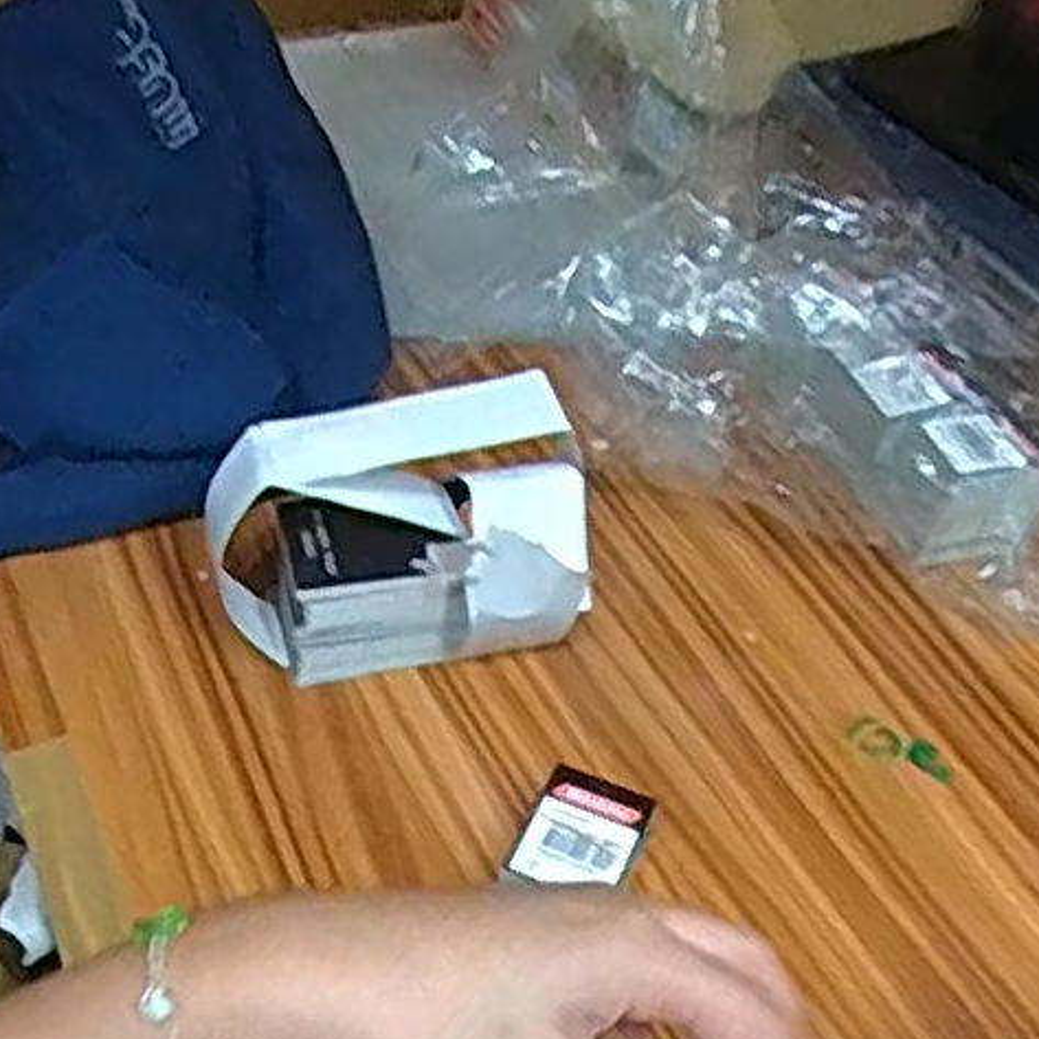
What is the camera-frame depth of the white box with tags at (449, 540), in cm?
53.6
